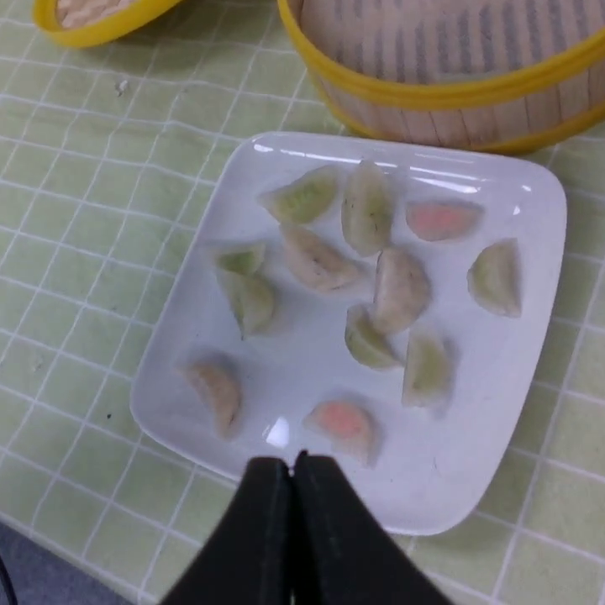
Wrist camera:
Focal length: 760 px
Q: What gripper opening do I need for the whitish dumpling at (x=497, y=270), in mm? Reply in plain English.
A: 30 millimeters wide.
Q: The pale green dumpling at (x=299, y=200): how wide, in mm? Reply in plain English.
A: 29 millimeters
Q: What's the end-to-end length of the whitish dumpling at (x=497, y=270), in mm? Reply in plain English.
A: 42 millimeters end to end.
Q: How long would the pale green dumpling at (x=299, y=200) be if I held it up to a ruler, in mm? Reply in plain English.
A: I'd put the pale green dumpling at (x=299, y=200) at 49 millimeters.
